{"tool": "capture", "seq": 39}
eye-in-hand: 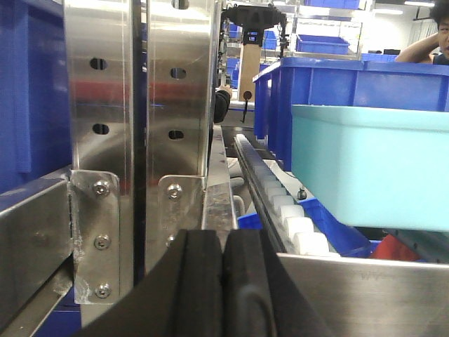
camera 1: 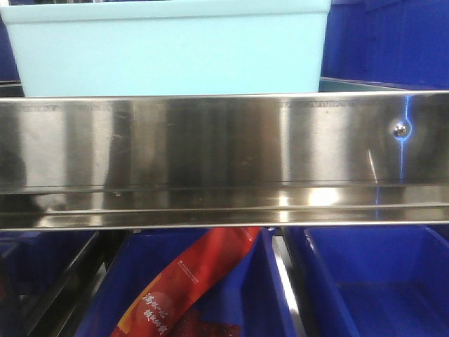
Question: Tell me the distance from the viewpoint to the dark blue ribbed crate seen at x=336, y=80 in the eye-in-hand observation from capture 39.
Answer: Roughly 53.9 cm from the viewpoint.

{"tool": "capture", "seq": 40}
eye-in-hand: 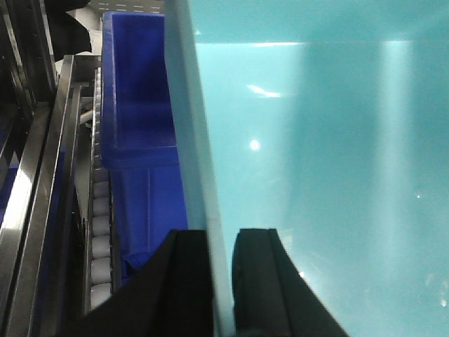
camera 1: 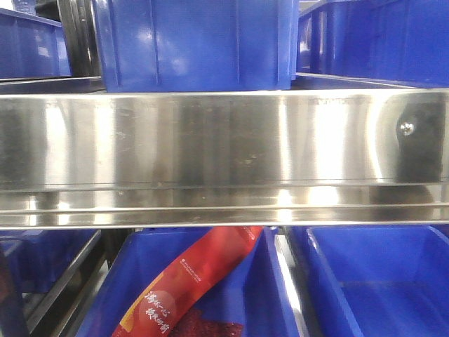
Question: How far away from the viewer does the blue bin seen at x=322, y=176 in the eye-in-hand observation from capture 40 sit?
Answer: It's roughly 22.4 cm from the lens.

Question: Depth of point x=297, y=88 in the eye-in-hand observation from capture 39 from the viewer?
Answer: Looks like 55.2 cm.

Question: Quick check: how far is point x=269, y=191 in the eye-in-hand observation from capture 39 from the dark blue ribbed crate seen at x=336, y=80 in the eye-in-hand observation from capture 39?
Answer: I'd say 21.7 cm.

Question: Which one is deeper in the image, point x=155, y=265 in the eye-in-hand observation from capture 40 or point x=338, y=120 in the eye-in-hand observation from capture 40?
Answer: It would be point x=338, y=120 in the eye-in-hand observation from capture 40.

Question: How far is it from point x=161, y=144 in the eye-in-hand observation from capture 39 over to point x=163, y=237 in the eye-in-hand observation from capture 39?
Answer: I get 9.3 cm.

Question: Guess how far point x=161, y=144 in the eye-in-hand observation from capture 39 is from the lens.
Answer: I'd say 26.5 cm.

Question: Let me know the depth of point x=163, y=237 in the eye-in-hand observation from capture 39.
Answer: The depth is 30.8 cm.

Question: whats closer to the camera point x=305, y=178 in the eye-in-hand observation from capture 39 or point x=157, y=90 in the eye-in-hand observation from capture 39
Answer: It's point x=157, y=90 in the eye-in-hand observation from capture 39.

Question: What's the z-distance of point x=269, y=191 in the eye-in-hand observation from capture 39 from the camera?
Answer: Approximately 45.9 cm.

